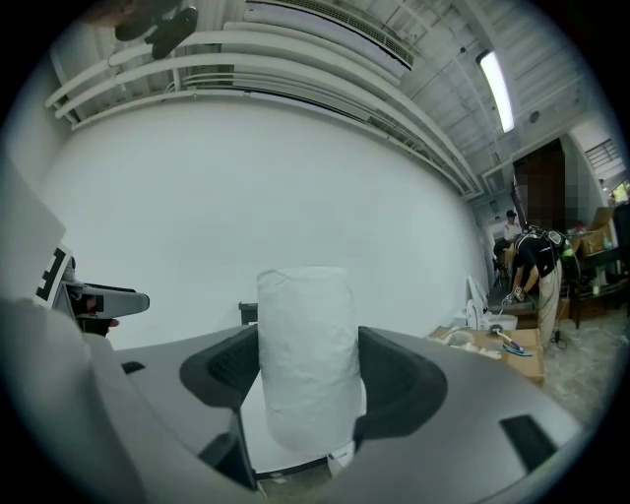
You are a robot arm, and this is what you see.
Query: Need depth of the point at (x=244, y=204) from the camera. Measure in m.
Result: 0.627
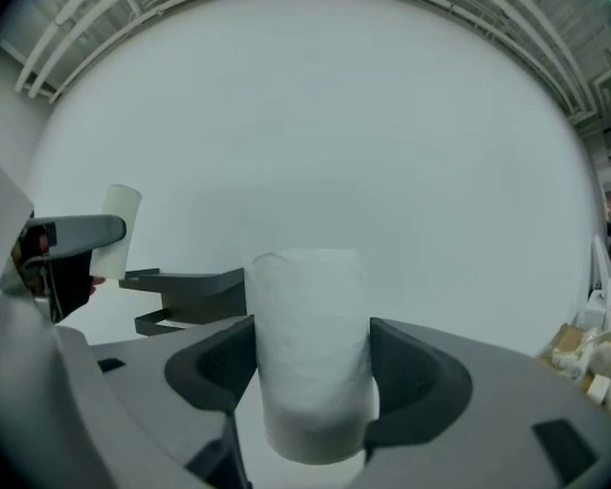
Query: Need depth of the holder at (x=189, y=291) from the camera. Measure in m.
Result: 0.170
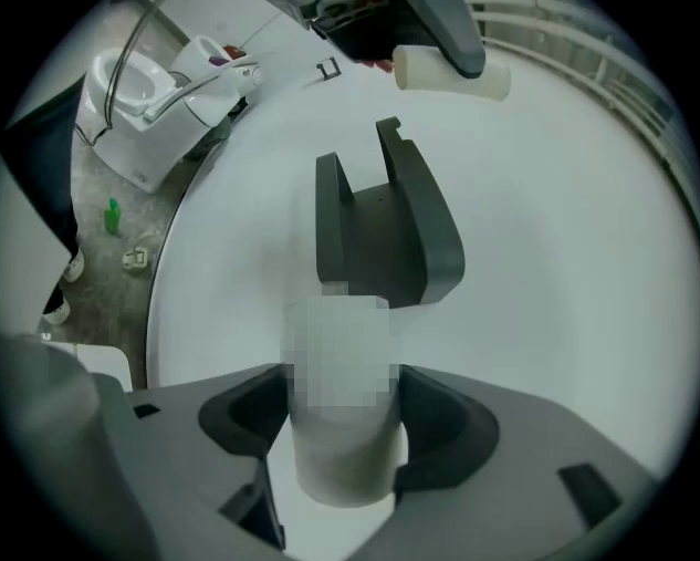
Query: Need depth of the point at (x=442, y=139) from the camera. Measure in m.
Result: 0.220
